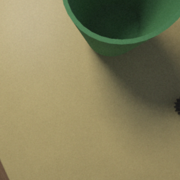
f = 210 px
| range to the cup seen at (124, 8) (cm) | 22 |
| point (37, 93) distance from the cup seen at (124, 8) (cm) | 12 |
| point (130, 91) depth from viewpoint (cm) | 22 |
| depth of point (37, 93) (cm) | 22 |
| point (51, 89) / point (130, 91) distance (cm) | 8 |
